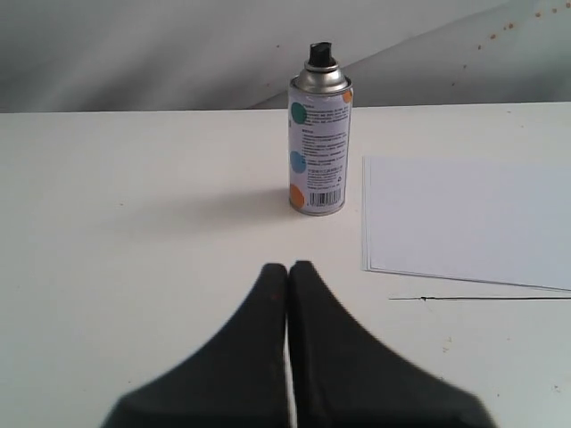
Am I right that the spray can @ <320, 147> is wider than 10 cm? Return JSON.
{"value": false}
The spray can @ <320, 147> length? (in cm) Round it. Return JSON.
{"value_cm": 17}
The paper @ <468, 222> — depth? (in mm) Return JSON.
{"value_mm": 442}
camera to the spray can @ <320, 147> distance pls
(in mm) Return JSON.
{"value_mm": 409}
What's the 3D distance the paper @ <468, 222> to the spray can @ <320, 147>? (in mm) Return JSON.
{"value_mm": 170}
